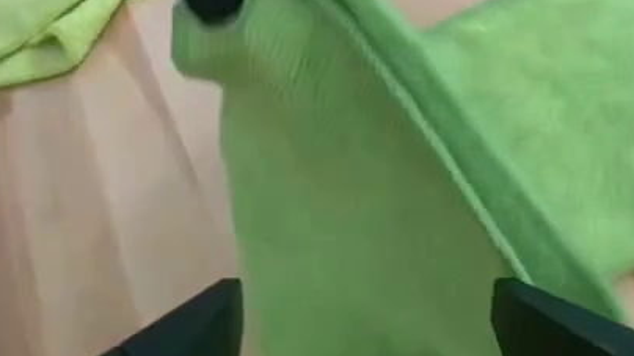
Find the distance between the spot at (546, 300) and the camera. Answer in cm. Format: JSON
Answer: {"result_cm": 9.2}
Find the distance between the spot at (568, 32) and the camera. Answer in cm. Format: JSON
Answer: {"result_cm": 24.7}
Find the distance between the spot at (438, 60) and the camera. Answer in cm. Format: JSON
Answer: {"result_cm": 25.4}
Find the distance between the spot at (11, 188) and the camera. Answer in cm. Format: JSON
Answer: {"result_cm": 28.4}
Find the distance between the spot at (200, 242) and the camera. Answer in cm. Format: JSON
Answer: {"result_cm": 23.3}
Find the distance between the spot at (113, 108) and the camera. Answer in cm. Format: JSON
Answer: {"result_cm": 30.2}
